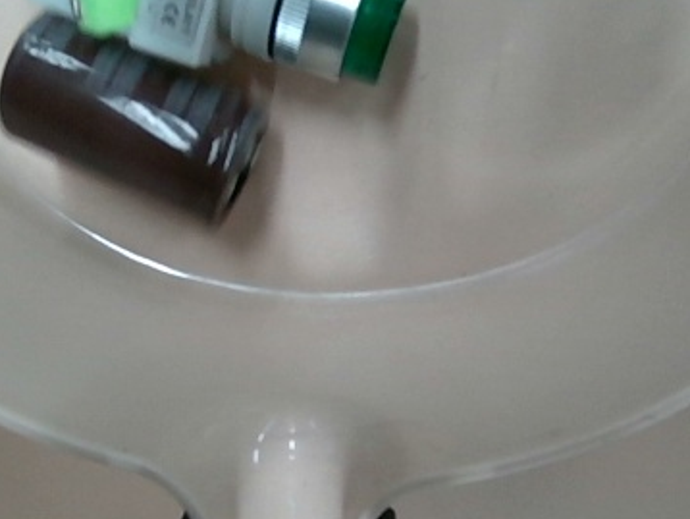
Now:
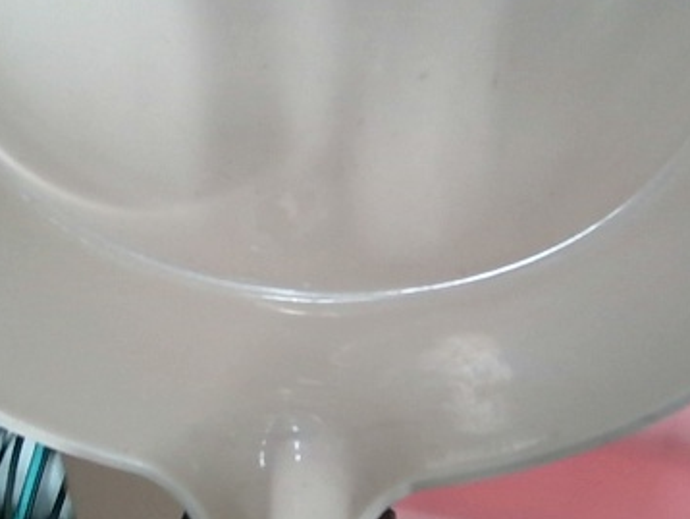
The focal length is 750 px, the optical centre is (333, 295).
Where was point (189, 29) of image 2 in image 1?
out of view
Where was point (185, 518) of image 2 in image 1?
on the gripper
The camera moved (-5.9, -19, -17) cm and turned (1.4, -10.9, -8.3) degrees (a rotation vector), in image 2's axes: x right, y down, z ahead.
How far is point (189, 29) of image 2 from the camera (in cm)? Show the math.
Same point in image 1: out of view, so can't triangulate
Depth by eye ~ 17.8 cm
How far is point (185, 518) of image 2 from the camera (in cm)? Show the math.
Same point in image 1: it moves with the camera, so can't triangulate
Depth by eye ~ 15.9 cm
